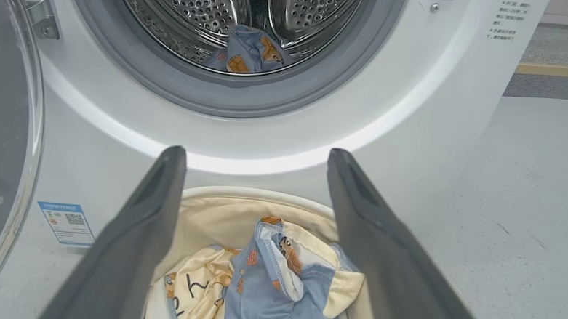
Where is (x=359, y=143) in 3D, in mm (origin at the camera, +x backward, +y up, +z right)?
(-443, 20, 92)

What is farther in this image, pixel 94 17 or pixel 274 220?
pixel 274 220

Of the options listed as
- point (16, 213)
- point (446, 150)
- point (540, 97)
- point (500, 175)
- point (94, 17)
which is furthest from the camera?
point (540, 97)

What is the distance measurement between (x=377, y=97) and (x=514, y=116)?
879mm

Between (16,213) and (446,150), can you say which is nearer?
(16,213)

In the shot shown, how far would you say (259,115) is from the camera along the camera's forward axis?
0.44 metres

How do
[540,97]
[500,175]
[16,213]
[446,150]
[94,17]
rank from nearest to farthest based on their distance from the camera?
[16,213] < [94,17] < [446,150] < [500,175] < [540,97]

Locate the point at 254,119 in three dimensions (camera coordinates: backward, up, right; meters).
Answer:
(-0.443, 0.050, -0.038)

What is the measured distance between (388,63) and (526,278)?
1.740 ft

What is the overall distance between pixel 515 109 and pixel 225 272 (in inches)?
41.42

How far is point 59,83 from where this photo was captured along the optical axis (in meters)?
0.39

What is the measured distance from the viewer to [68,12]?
13.32 inches

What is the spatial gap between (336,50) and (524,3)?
18.3cm

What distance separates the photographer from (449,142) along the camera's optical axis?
442 mm

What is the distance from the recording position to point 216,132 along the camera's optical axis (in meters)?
0.45

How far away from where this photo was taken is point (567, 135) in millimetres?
1026

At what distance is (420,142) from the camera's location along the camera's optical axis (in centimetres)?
44.1

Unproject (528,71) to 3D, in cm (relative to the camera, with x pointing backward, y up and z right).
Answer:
(-110.2, 27.3, 76.2)

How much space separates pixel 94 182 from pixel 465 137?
48.2cm

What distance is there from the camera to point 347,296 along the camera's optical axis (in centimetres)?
42.7

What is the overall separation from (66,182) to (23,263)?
227mm

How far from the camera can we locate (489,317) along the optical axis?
60.2 centimetres
